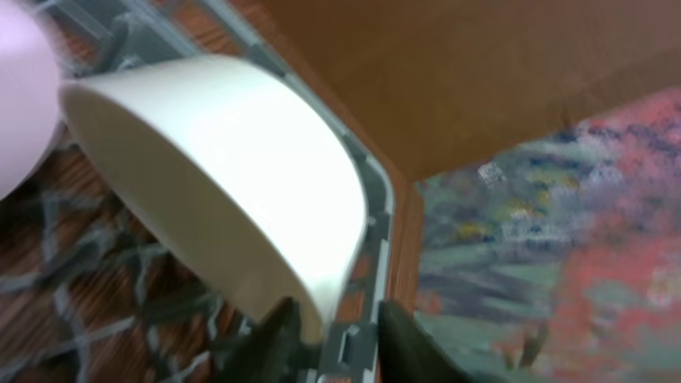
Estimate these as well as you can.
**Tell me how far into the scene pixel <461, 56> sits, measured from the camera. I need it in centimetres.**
42.0 centimetres

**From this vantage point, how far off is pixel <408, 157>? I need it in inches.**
21.3 inches

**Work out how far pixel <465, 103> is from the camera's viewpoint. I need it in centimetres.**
45.9 centimetres

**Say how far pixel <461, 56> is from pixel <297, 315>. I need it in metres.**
0.416 metres

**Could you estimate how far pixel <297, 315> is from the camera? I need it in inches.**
3.6 inches

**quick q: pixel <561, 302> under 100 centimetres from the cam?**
Yes

